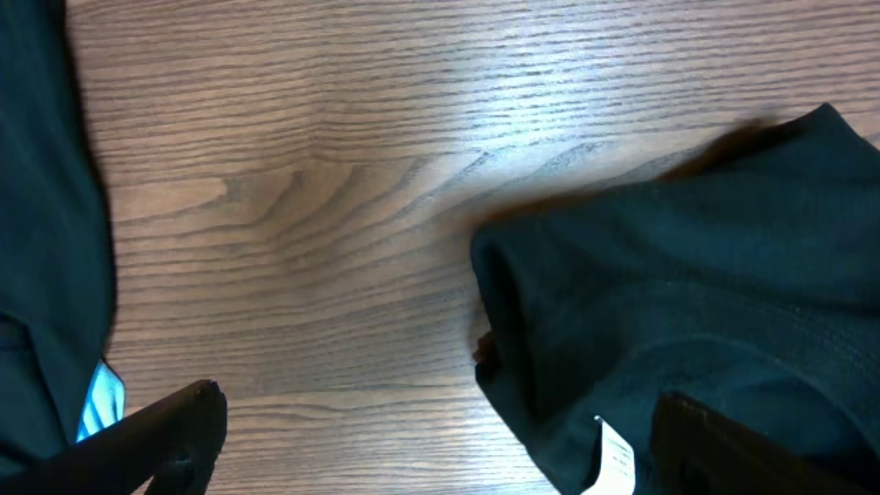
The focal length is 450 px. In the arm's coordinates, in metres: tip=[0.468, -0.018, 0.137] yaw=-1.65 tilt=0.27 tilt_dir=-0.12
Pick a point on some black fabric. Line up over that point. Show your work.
Black fabric: pixel (57, 256)
Where the gripper would land: (436, 261)
Offset right in the image ≈ -0.187 m
Offset up in the image ≈ 0.005 m
Image right, in the arm's axes = (cos(yaw), sin(yaw)) = (cos(-1.65), sin(-1.65)) = (-0.079, -0.997)
Image up, in the arm's axes = (-sin(yaw), cos(yaw)) = (0.997, -0.079)
Move = offset right × image right + offset up × image up = -0.187 × (-0.079, -0.997) + 0.005 × (0.997, -0.079) = (0.020, 0.186) m
Goal = tip + move = (0.468, -0.018) + (0.020, 0.186) = (0.488, 0.168) m
Distance to move = √(0.020² + 0.186²) = 0.187 m
Lined up before moving (within 0.02 m)? 0.187 ≥ 0.02, so no
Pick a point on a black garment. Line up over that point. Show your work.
Black garment: pixel (689, 286)
Where the gripper would land: (436, 261)
Offset right in the image ≈ 0.132 m
Offset up in the image ≈ -0.012 m
Image right, in the arm's axes = (cos(yaw), sin(yaw)) = (cos(-1.65), sin(-1.65)) = (-0.079, -0.997)
Image up, in the arm's axes = (-sin(yaw), cos(yaw)) = (0.997, -0.079)
Move = offset right × image right + offset up × image up = 0.132 × (-0.079, -0.997) + (-0.012) × (0.997, -0.079) = (-0.022, -0.131) m
Goal = tip + move = (0.468, -0.018) + (-0.022, -0.131) = (0.446, -0.149) m
Distance to move = √((-0.022)² + (-0.131)²) = 0.133 m
Lined up before moving (within 0.02 m)? 0.133 ≥ 0.02, so no
